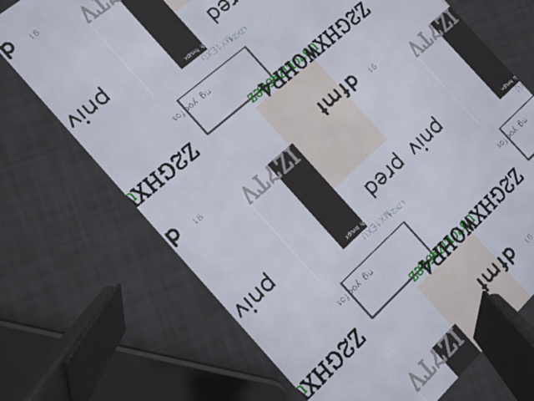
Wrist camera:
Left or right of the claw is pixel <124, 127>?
left
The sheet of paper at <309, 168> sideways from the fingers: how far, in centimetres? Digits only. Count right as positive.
+1
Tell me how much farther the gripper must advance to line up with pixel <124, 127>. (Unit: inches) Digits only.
4
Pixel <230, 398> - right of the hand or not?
no
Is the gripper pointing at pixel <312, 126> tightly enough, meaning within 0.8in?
no
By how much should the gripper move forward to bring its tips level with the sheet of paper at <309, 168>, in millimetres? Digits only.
105
